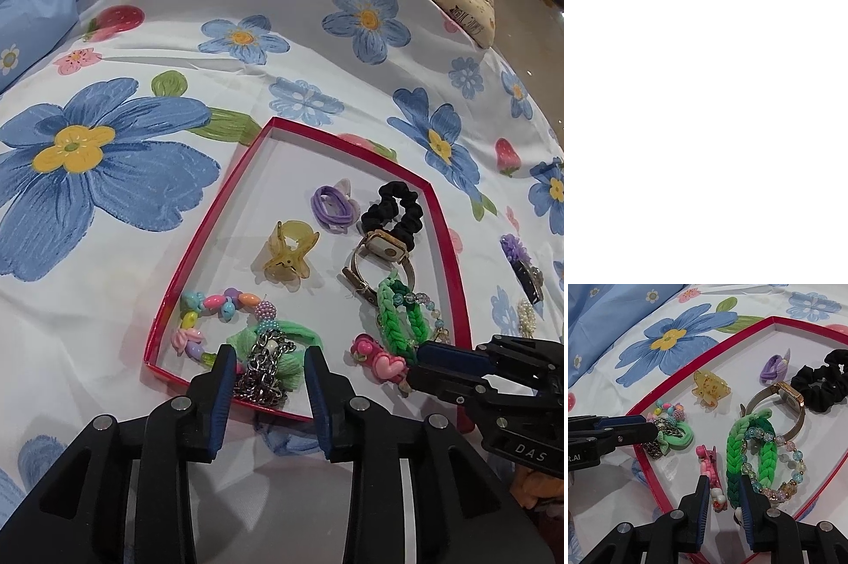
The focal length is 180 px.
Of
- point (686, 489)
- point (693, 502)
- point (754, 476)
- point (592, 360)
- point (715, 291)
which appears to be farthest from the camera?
point (592, 360)

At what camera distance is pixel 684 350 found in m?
0.290

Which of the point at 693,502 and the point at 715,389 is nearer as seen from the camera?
the point at 693,502

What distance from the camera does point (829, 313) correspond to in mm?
222

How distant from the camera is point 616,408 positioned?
0.263m

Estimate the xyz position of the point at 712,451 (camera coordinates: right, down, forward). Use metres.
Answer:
(0.004, 0.025, 0.161)

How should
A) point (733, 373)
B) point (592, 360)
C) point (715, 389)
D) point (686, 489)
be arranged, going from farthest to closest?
1. point (592, 360)
2. point (733, 373)
3. point (715, 389)
4. point (686, 489)

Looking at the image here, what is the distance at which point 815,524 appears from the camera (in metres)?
0.093

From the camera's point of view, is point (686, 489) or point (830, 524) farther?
point (686, 489)

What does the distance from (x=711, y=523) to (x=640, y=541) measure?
7.5 centimetres

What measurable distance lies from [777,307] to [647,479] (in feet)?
1.246

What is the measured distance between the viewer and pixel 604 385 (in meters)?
0.327

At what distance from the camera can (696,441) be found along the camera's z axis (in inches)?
7.10

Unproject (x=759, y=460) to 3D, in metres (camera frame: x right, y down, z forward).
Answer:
(0.040, 0.029, 0.134)

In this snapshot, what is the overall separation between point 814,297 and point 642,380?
0.375 meters

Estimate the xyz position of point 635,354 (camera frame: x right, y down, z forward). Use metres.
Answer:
(-0.170, -0.164, 0.365)

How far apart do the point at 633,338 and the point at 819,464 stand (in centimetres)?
50.8

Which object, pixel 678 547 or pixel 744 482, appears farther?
pixel 744 482

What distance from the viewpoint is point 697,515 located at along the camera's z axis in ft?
0.254

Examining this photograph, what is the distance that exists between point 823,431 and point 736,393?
10.7cm

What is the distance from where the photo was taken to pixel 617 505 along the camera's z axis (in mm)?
152

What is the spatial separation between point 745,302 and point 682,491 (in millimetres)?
394

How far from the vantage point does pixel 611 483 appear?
16.8cm
